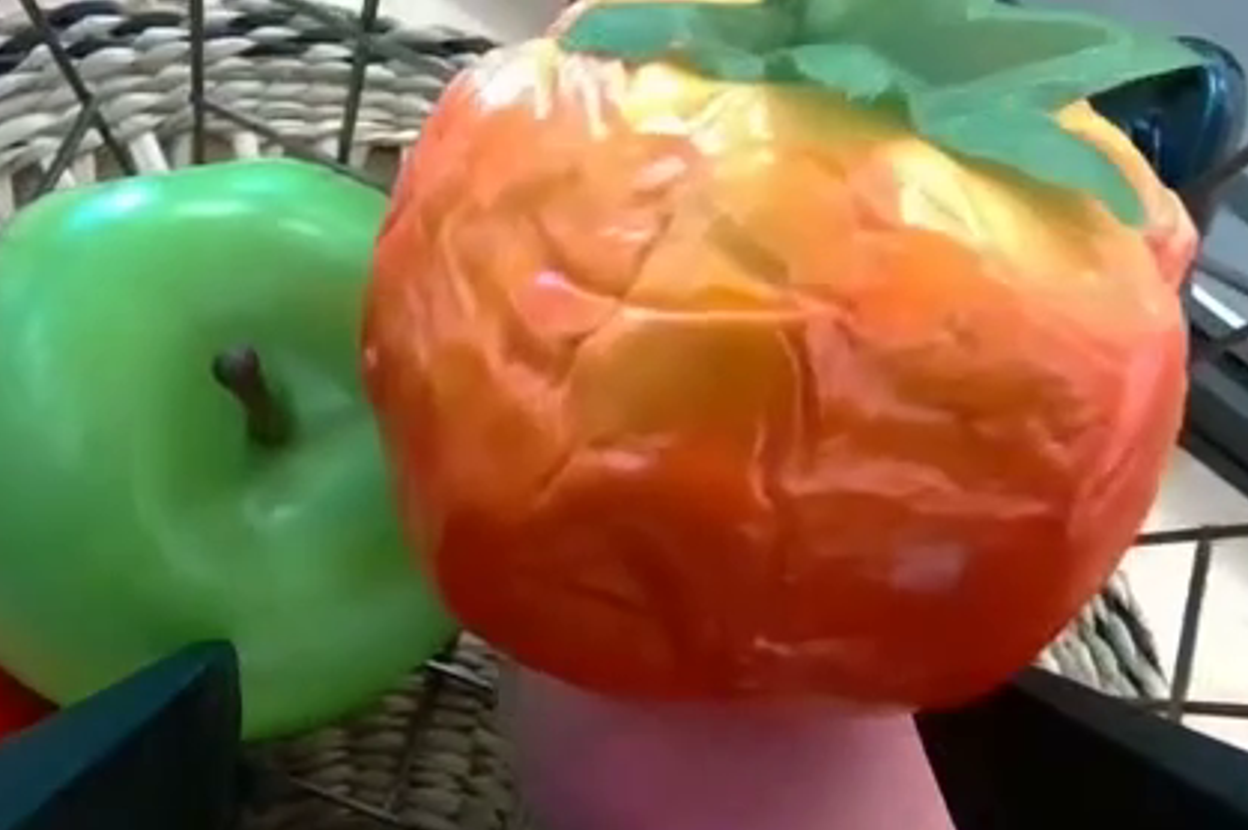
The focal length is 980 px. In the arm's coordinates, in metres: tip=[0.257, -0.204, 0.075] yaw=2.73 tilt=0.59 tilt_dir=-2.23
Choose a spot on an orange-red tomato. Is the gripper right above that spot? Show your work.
Orange-red tomato: at (786, 386)
Where the gripper would land: (609, 699)
Error right in the picture ~ 0.001 m
Error up in the picture ~ 0.020 m
Picture right, in the arm's axes = (cos(yaw), sin(yaw)) = (cos(2.73), sin(2.73)) = (-0.916, 0.400)
Picture up, in the arm's axes = (-sin(yaw), cos(yaw)) = (-0.400, -0.916)
Move = error right * picture right + error up * picture up = 0.001 * (-0.916, 0.400) + 0.020 * (-0.400, -0.916) = (-0.009, -0.018) m
New position = tip + move = (0.257, -0.204) + (-0.009, -0.018) = (0.248, -0.222) m
Distance to move = sqrt((-0.009)**2 + (-0.018)**2) = 0.02012 m
Lined up (within 0.02 m)? 0.02012 >= 0.02, so no
